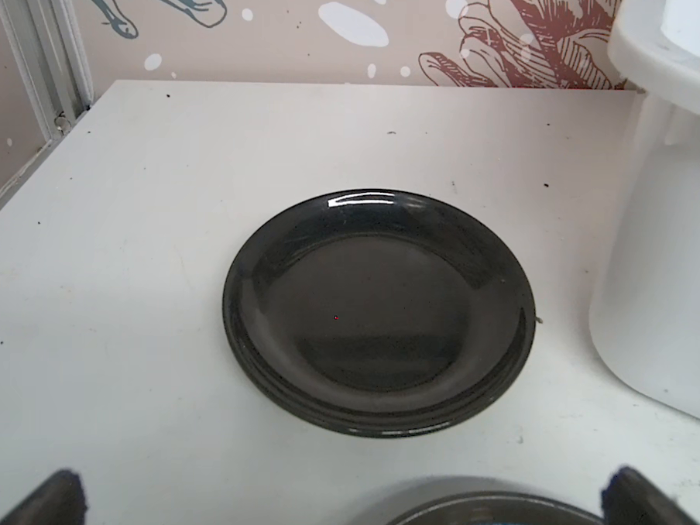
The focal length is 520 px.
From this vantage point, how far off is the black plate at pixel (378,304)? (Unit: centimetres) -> About 26.5 cm.
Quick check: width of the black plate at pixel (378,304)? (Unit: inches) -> About 5.7 in.
